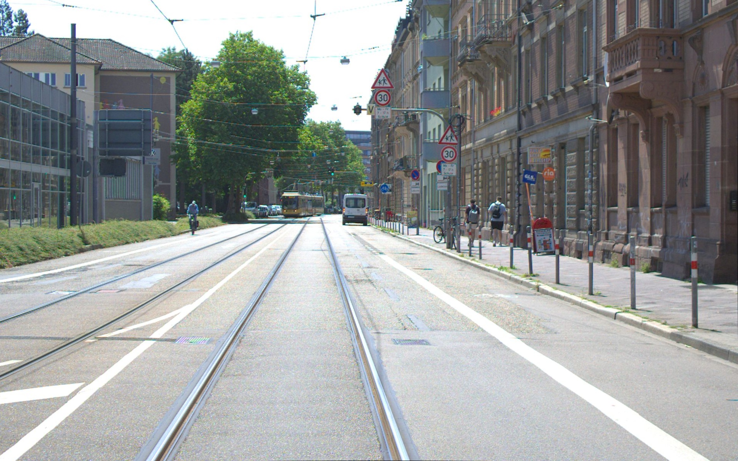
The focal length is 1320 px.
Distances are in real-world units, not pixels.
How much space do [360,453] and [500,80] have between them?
48058 mm

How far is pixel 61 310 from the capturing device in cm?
1848

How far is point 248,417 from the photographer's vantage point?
9479 millimetres

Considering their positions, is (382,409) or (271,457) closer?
(271,457)

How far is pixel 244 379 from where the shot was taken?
1156 centimetres

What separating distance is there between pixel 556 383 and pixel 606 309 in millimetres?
8883

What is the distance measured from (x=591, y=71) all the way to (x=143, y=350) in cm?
2483

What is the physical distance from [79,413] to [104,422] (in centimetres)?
36

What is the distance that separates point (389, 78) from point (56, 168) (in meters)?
21.0

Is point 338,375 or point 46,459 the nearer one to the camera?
point 46,459

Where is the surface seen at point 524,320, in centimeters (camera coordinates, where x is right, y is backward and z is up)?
(216, -1794, -129)

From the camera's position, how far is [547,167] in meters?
43.2

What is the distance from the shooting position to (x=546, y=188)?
43.5 meters

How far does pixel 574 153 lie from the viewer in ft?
129

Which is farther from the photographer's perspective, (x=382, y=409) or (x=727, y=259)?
(x=727, y=259)

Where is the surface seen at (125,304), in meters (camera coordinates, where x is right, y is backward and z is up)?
(-3.59, -19.59, -1.17)

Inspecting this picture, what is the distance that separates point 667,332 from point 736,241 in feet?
25.8

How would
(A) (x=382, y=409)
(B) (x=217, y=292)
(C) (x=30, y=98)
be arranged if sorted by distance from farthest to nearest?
1. (C) (x=30, y=98)
2. (B) (x=217, y=292)
3. (A) (x=382, y=409)

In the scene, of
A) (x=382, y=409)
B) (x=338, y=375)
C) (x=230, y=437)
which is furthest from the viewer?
(x=338, y=375)

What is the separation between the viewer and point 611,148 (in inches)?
1327

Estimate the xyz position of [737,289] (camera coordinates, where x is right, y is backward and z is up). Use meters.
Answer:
(6.26, -22.20, -1.07)

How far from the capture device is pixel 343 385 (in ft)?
36.5

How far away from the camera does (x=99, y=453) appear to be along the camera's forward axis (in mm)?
7963
